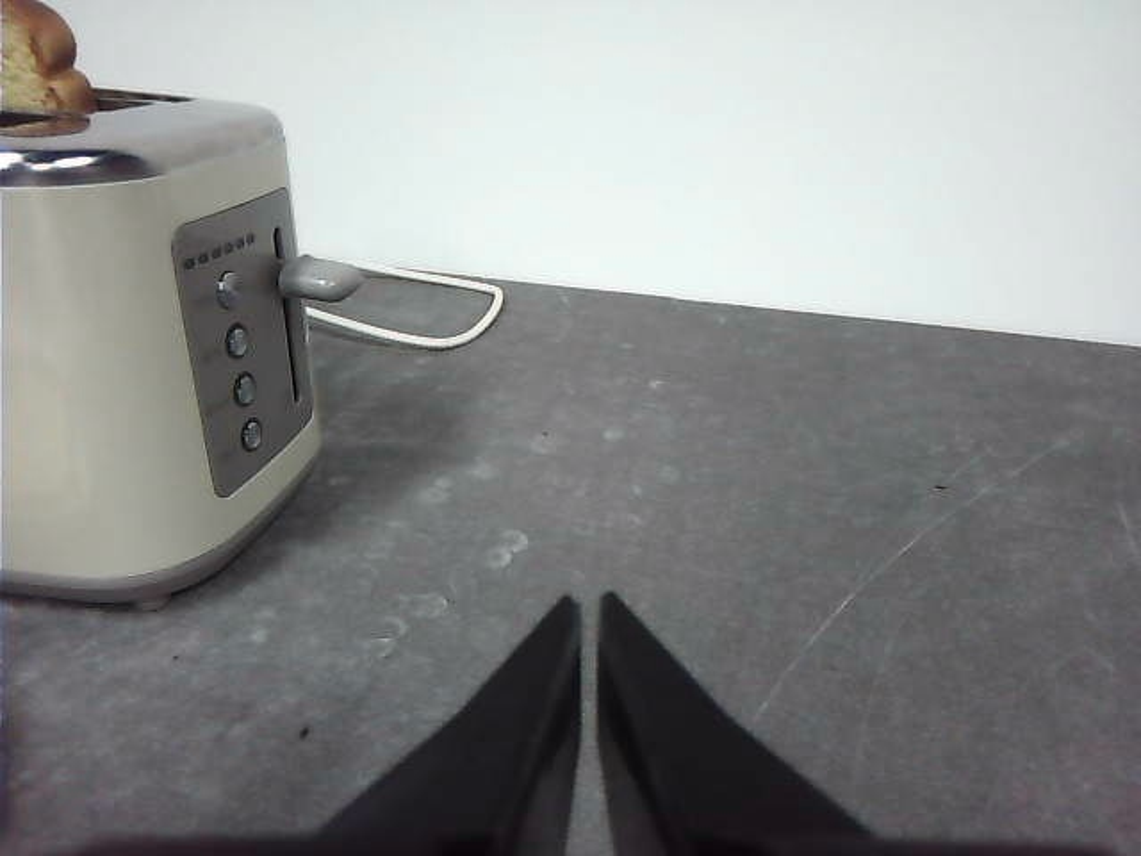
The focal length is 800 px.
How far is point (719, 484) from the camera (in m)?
0.447
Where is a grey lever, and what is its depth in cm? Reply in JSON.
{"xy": [318, 280], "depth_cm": 33.8}
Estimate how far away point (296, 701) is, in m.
0.292
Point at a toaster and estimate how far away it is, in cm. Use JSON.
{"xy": [125, 359], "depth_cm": 27.8}
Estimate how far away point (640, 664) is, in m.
0.097
